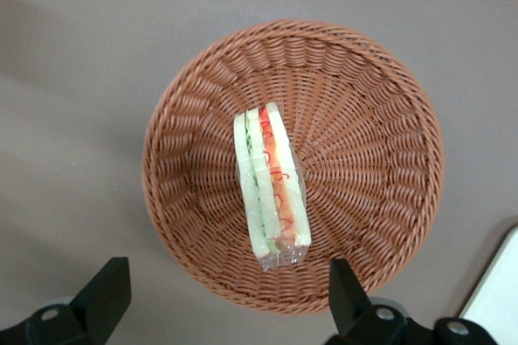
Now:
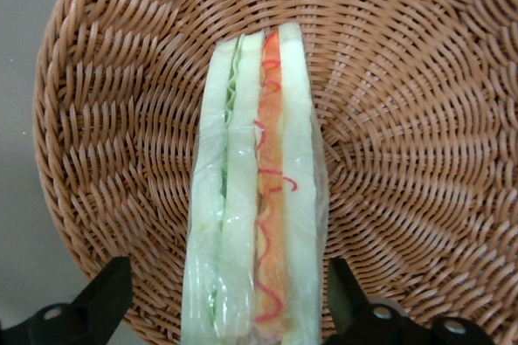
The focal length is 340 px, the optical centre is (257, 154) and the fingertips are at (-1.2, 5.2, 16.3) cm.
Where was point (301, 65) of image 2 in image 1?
[280, 122]
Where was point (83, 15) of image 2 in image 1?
[169, 113]
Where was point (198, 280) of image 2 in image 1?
[255, 221]
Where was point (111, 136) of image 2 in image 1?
[178, 175]
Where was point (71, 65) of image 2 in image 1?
[162, 138]
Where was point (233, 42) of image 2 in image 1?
[243, 115]
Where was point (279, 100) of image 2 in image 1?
[273, 140]
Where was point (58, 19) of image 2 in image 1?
[156, 116]
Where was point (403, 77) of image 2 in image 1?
[331, 120]
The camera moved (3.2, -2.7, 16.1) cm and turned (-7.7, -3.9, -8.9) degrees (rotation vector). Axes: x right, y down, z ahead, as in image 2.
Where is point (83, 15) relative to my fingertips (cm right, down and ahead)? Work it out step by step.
In image 1: (169, 113)
Lens distortion: small
Without the rotation = (169, 113) rotated by (7.7, 3.9, 8.9) degrees = (202, 55)
Shift in x = 202 - 83 = 119 px
Pixels from centre = 202 - 257 = -55 px
Depth = (focal length * move right - pixels from centre * move ahead) / shift = (340 * 3.2 - (-55) * 16.1) / 119 = (1088 - (-885.5)) / 119 = 1973.5 / 119 = 16.6 cm
Right of the camera ~ -8.6 cm
Down from the camera ~ -6.9 cm
Offset = (right, down, depth) - fingertips = (-8.6, -6.9, 16.6) - (-1.2, 5.2, 16.3) = (-7.4, -12.1, 0.3) cm
Would closing now pinch that exact spot? no
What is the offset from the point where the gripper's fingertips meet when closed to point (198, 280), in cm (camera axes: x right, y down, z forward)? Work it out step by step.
In image 1: (255, 221)
Lens distortion: small
Without the rotation = (255, 221) rotated by (7.7, 3.9, 8.9) degrees = (271, 175)
Shift in y = 175 - 280 = -105 px
Pixels from centre = 175 - 154 = 21 px
Depth = (focal length * move down - pixels from centre * move ahead) / shift = (340 * (-2.7) - 21 * 16.1) / (-105) = (-918 - 338.1) / (-105) = -1256.1 / (-105) = 12.0 cm
Right of the camera = (x - centre x) * depth / focal length = (198 - 257) * 12.0 / 340 = -2.1 cm
Down from the camera = (y - centre y) * depth / focal length = (280 - 154) * 12.0 / 340 = 4.4 cm
Offset = (right, down, depth) - fingertips = (-2.1, 4.4, 12.0) - (-1.2, 5.2, 16.3) = (-0.9, -0.8, -4.3) cm
Would closing now pinch that exact spot? maybe
